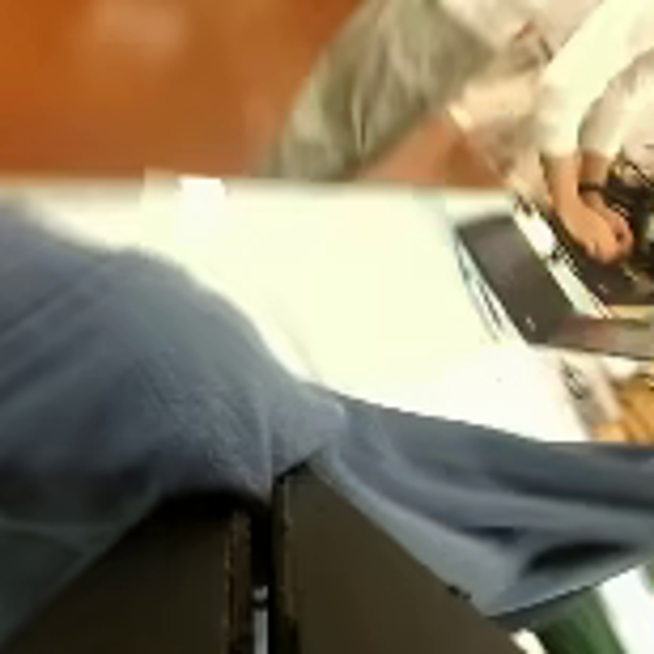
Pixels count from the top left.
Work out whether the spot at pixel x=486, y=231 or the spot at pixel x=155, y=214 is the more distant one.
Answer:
The spot at pixel x=486, y=231, it's more distant.
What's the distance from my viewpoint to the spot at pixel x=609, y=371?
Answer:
I'd say 1.77 m.
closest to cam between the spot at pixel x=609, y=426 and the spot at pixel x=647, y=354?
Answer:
The spot at pixel x=609, y=426 is nearer.
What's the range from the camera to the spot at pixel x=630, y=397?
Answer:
I'd say 1.75 m.
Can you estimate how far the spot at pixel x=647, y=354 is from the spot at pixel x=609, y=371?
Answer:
Just about 0.19 m.
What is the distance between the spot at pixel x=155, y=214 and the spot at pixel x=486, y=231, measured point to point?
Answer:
0.84 m or so.
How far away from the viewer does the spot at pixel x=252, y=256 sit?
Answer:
I'd say 1.11 m.
